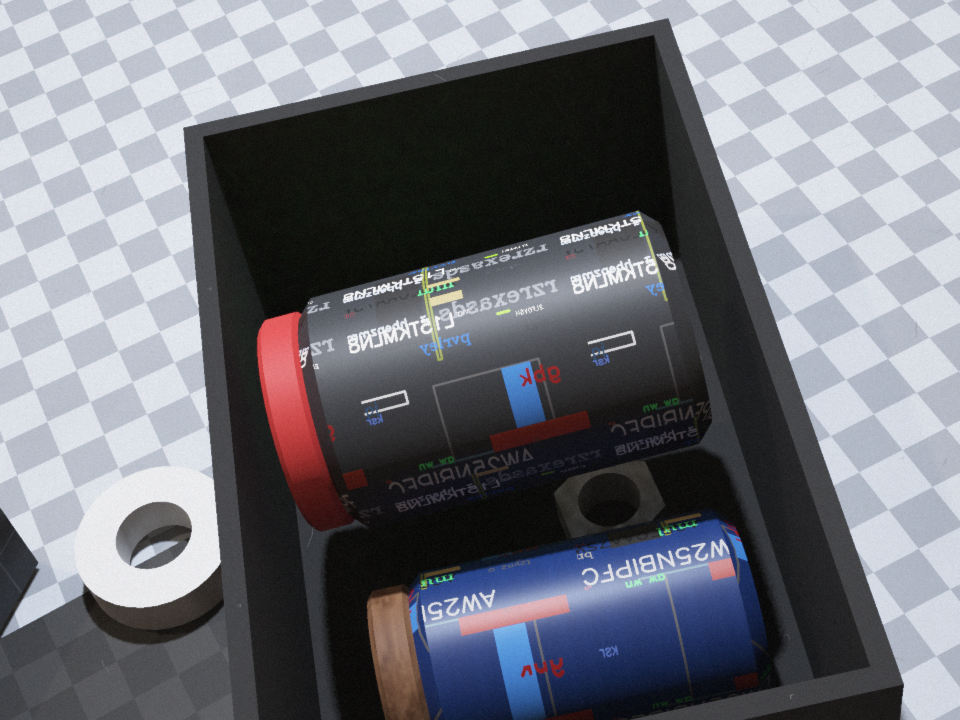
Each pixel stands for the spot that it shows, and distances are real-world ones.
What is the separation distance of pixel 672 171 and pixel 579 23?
7.03 inches

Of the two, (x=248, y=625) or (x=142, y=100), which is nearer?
(x=248, y=625)

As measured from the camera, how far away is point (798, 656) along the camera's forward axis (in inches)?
25.34

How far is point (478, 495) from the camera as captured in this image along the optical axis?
1.979 feet

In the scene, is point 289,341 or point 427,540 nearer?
point 289,341

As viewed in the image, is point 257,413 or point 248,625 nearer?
point 248,625

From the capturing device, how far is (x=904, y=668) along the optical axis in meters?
0.641

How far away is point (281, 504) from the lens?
2.223 ft

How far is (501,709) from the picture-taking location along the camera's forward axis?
23.03 inches

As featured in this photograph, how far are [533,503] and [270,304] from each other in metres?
0.161

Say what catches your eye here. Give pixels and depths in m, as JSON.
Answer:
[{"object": "jar", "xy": [576, 628], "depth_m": 0.585}]

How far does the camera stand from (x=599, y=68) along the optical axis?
0.694 m

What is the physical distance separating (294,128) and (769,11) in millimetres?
287

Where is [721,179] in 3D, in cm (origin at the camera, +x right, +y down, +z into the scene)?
(8.9, -6.7, 63.4)

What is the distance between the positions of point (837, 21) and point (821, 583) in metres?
0.374

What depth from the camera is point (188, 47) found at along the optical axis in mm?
906

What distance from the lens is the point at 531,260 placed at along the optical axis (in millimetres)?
591

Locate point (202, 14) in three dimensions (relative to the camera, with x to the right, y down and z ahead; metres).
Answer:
(-0.149, -0.185, 0.920)
